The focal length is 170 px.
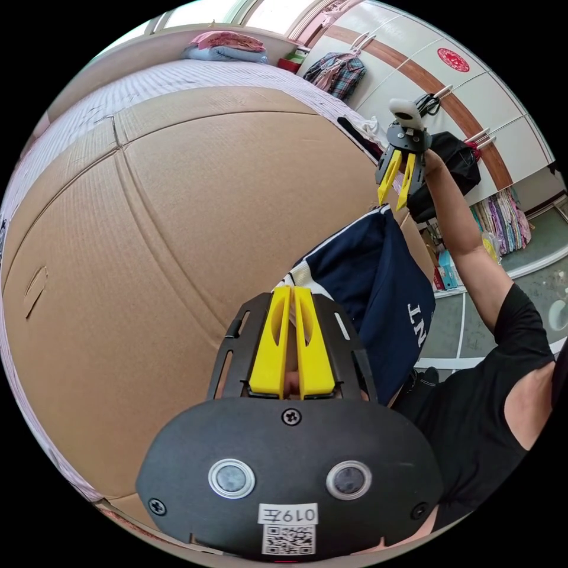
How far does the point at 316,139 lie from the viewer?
41.0cm

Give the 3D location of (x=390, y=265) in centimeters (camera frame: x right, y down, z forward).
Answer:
(20.0, -4.3, 28.6)

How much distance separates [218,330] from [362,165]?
691 mm

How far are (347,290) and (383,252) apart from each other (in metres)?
0.148

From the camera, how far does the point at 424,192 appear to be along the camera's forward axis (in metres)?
1.255

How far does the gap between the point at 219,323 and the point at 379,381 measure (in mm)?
268

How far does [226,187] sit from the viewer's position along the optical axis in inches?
9.71

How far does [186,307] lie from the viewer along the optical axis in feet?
0.620

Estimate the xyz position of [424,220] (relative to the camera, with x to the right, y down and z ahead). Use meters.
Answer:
(1.590, -0.770, 1.446)

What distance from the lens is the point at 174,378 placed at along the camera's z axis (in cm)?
16.3

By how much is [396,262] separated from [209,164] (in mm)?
418

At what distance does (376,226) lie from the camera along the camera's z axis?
32.7cm

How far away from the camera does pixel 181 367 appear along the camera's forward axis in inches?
6.72

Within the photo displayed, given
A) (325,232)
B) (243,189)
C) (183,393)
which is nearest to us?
(183,393)

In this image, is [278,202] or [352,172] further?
[352,172]

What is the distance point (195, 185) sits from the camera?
0.224 metres

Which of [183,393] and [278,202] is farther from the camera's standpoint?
[278,202]

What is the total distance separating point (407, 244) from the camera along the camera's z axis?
1.585 ft

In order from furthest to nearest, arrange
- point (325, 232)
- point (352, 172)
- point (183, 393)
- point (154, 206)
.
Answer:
point (352, 172)
point (325, 232)
point (154, 206)
point (183, 393)

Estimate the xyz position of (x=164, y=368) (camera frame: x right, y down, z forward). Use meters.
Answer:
(-0.155, 0.102, 0.161)

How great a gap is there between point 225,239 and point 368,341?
26.0 cm

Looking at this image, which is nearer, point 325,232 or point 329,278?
point 329,278

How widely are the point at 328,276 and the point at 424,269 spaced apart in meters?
0.557
